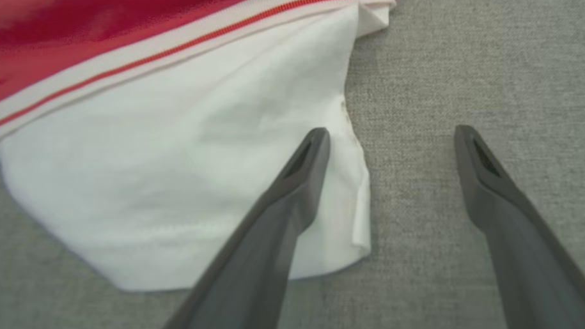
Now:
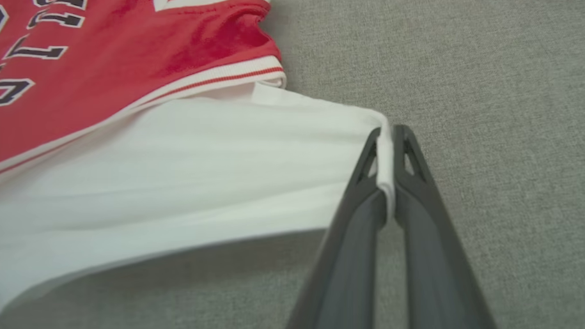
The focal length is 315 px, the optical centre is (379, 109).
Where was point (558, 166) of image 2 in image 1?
out of view
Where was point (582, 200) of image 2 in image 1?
out of view
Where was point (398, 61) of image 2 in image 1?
out of view
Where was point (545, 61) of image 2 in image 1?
out of view
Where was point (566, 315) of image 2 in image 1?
out of view
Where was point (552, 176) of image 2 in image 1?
out of view
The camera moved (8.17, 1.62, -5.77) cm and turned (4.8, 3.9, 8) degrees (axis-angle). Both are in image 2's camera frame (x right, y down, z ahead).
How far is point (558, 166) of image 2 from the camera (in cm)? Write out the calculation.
In image 1: out of view, so can't triangulate
Depth by eye: about 13.6 cm
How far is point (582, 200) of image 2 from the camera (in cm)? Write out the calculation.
In image 1: out of view, so can't triangulate
Depth by eye: about 12.7 cm
